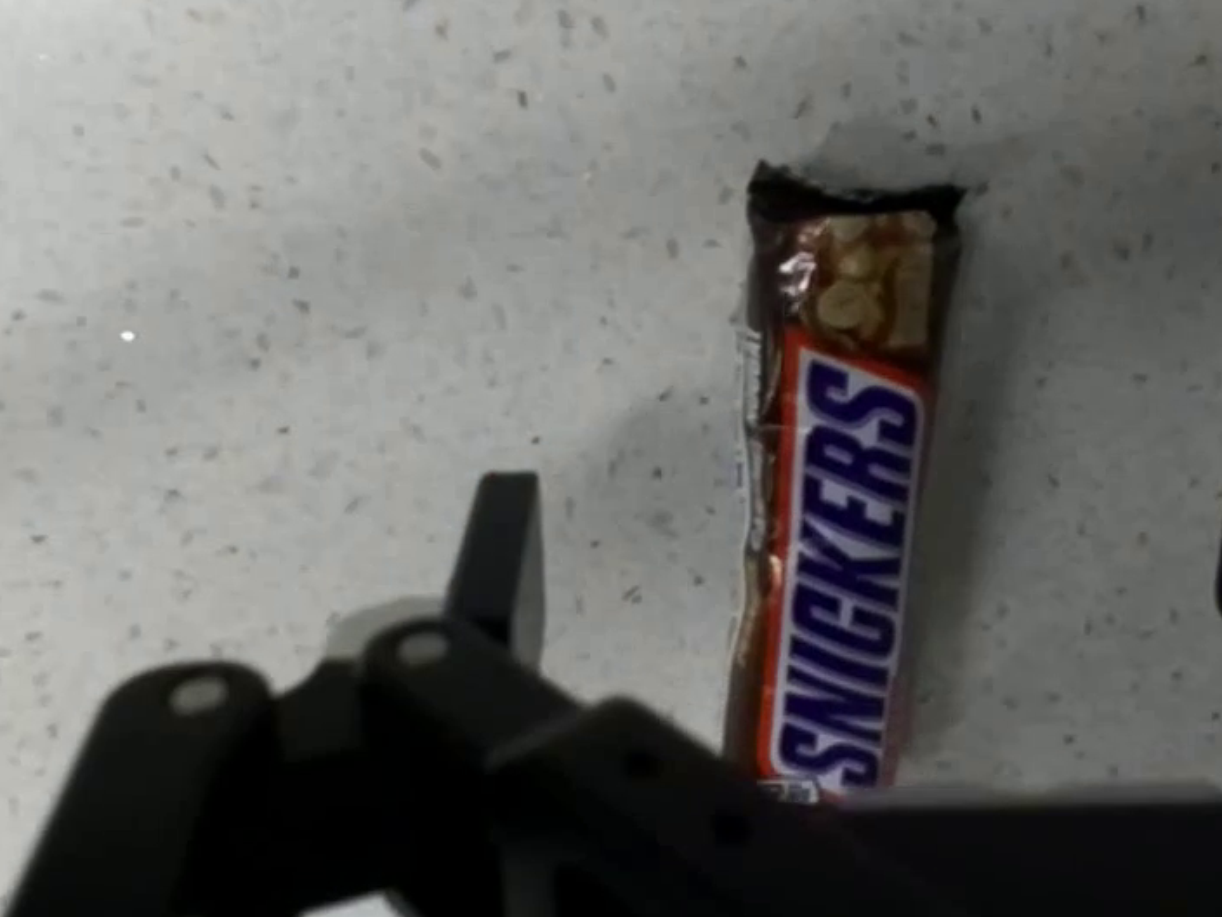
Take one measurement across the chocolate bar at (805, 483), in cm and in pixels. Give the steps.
Real size ~ 2.8 cm
Edge pixels: (743, 480), (917, 490)
Size in the image = sqrt((917 - 743)**2 + (490 - 480)**2) = 174 px
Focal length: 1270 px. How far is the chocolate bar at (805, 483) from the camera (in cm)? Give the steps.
Distance from the camera = focal length * real size / size in the image = 1270 * 2.8 / 174 = 20.4 cm
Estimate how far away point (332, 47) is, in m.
0.20
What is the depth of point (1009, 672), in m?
0.24
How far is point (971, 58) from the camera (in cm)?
20.4
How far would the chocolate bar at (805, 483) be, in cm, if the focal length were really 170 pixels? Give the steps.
Distance from the camera = focal length * real size / size in the image = 170 * 2.8 / 174 = 2.7 cm
